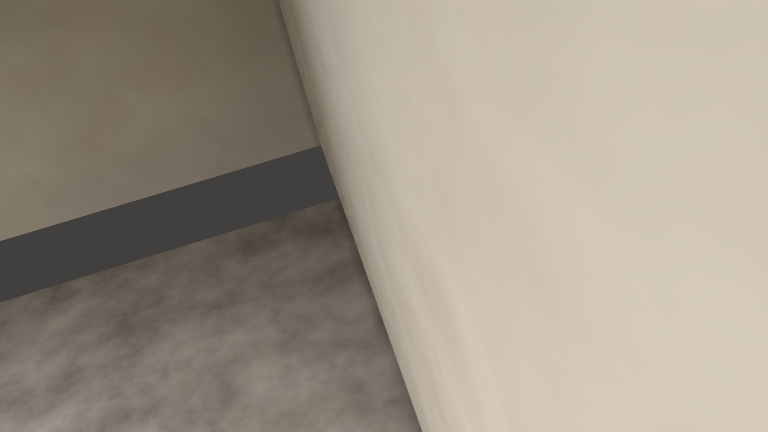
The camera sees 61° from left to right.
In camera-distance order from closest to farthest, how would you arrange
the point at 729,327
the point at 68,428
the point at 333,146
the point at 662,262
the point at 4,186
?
the point at 729,327 < the point at 662,262 < the point at 333,146 < the point at 68,428 < the point at 4,186

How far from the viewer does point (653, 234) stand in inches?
7.85

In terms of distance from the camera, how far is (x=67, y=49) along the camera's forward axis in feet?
10.104

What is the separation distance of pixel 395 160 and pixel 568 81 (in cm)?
51.4

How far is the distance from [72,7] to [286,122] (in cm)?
115.3

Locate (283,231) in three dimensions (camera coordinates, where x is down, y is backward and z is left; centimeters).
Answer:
(7.5, -315.1, 48.3)

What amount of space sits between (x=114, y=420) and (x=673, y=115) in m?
2.639

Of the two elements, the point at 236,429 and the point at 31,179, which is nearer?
the point at 236,429

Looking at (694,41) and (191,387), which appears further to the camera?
(191,387)

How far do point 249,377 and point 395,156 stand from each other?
1955 mm

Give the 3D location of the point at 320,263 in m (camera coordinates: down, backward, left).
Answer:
(0.212, -2.919, 0.283)

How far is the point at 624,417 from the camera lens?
27.2 centimetres

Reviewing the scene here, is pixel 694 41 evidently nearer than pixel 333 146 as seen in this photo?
Yes

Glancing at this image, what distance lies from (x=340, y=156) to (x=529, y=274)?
1.603m

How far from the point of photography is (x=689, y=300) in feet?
0.624

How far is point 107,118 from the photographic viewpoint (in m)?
3.316

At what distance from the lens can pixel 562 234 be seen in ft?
0.912

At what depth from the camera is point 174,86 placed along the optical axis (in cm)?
330.7

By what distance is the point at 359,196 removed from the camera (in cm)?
160.7

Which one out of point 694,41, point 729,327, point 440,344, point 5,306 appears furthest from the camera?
point 5,306

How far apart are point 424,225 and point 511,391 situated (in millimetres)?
224

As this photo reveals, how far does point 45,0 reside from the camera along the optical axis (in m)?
2.938

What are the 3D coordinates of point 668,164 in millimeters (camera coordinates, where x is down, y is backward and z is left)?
(-14, -179, -78)
